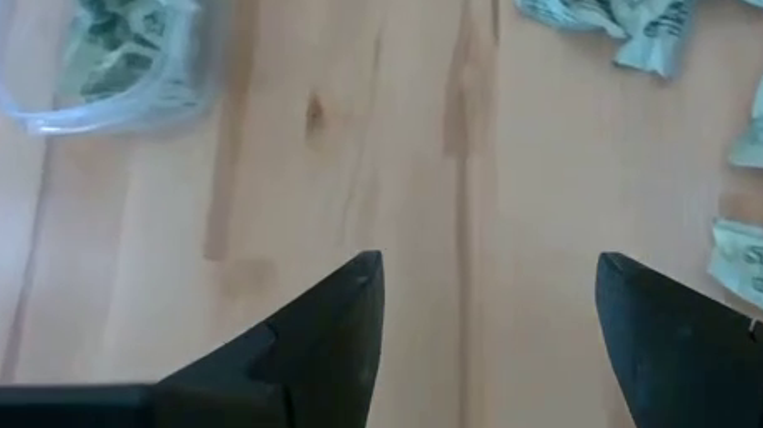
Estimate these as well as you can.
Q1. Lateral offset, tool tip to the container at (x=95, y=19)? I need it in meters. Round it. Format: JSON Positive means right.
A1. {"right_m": -0.17}

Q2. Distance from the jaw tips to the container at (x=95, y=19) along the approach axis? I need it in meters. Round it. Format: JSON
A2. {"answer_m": 0.15}

